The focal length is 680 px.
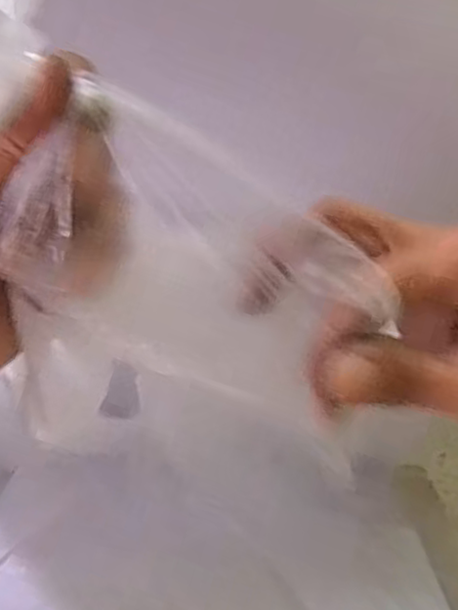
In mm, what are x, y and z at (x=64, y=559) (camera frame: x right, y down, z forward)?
(-88, 132, 369)

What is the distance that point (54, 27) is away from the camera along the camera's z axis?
268 millimetres

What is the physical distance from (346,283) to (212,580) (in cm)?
23.6

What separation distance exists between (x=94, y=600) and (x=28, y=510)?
0.235 ft

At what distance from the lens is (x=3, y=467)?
0.42 meters

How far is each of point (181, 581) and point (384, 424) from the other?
20.8 cm

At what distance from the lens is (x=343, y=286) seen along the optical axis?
0.672 ft

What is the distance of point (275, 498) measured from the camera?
0.42 metres

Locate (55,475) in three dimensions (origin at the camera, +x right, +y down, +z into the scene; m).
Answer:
(-0.110, 0.106, 0.433)

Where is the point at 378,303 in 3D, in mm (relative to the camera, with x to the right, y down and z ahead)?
(42, -2, 204)

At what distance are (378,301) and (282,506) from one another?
0.25 meters

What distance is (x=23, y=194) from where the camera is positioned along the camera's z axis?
0.593 ft

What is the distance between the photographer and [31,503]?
1.322 ft

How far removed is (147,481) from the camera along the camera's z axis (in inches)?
17.42

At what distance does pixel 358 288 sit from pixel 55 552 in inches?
9.93

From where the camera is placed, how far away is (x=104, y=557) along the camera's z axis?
0.38 m

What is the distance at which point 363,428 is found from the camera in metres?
0.52
